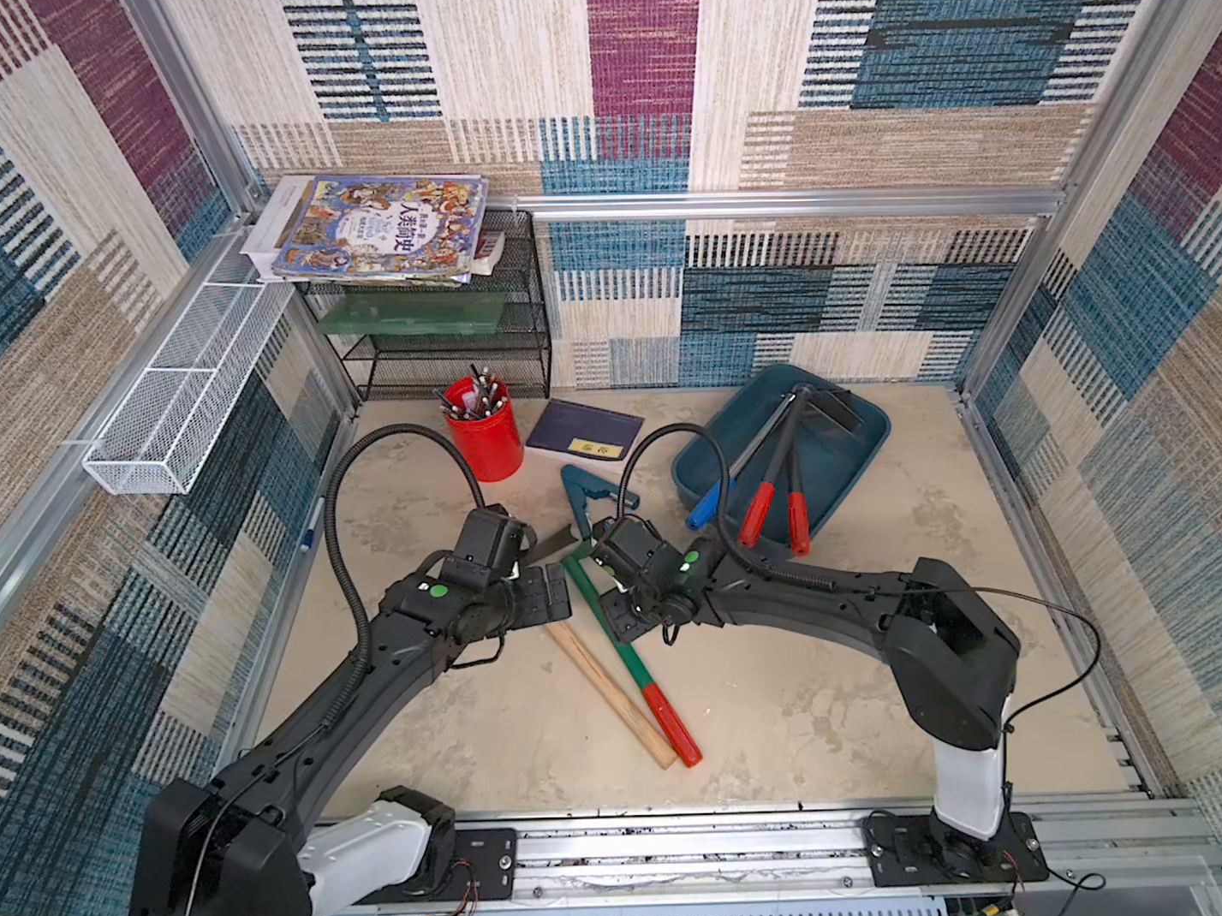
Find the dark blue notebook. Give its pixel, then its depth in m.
(571, 435), 1.158 m
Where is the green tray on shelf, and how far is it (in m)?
(490, 308), 1.037 m
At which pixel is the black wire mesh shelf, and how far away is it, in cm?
(522, 330), 97.7 cm
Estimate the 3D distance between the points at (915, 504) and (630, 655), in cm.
53.6
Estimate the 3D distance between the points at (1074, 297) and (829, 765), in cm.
77.2
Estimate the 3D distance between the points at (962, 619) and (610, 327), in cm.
80.5
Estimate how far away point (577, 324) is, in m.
1.162
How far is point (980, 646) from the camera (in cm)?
52.1
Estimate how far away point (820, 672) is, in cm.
89.5
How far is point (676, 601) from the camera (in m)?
0.638
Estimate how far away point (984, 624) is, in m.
0.519
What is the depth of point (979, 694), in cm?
49.8
